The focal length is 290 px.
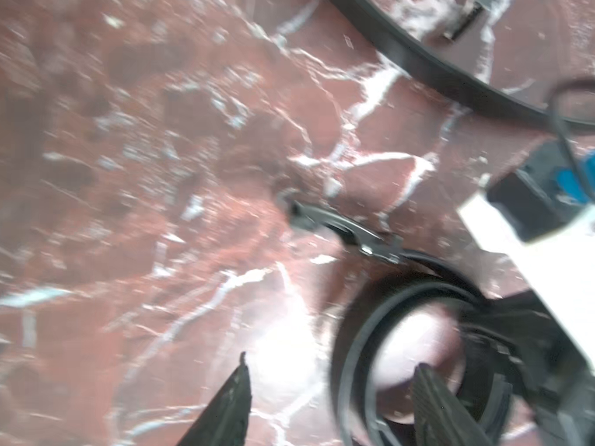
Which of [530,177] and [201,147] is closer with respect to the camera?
[530,177]

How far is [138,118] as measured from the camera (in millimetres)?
192

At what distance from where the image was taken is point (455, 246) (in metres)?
0.225

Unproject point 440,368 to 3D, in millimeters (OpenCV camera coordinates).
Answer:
(120, 113, 237)

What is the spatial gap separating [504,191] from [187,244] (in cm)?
18.6

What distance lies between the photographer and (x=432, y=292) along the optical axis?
190 mm

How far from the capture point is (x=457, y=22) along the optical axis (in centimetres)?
20.1

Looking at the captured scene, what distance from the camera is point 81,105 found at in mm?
188

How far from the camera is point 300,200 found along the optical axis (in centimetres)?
20.8

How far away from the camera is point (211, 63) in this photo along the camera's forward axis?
0.191 m

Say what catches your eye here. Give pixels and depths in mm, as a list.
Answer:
- coil (367,357): 185 mm

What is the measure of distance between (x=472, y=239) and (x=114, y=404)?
0.279 meters

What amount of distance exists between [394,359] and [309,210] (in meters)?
0.132

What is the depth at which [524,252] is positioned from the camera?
0.409 ft

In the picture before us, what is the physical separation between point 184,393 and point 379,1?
0.289 m

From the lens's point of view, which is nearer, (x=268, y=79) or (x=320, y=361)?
(x=268, y=79)

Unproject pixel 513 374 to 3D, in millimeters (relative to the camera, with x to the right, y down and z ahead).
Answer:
(136, 89, 173)

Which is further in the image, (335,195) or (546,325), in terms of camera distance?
(335,195)
